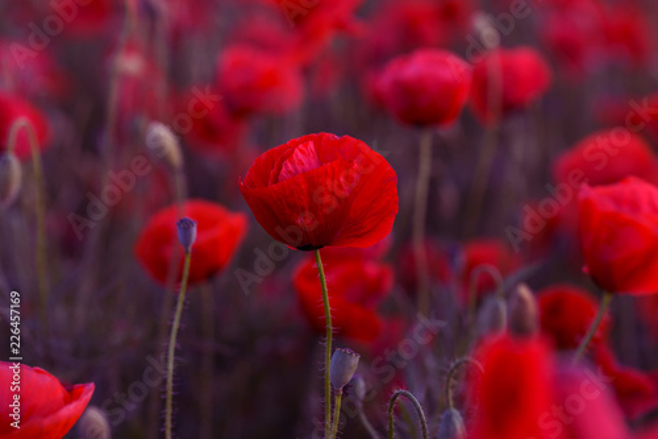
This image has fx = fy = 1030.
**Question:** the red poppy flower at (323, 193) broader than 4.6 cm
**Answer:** yes

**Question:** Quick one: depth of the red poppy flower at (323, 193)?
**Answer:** 0.407 m

